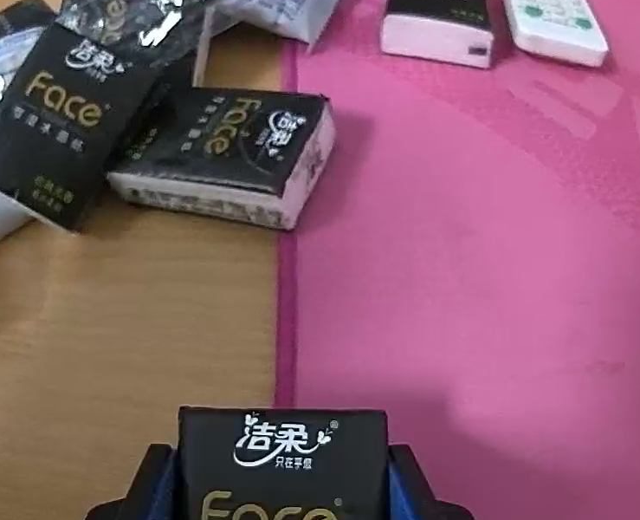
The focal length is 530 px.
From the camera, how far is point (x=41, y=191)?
Maybe 15.5 cm.
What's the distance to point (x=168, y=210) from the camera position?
The depth is 18.0 cm.
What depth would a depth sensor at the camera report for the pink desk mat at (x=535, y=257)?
Around 16.6 cm.
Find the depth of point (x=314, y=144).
About 16.8 cm.
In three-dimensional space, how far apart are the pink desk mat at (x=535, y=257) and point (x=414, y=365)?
Roughly 5.7 cm in a straight line.
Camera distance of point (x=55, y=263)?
Around 17.0 cm.
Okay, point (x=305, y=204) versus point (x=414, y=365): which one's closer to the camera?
It's point (x=414, y=365).
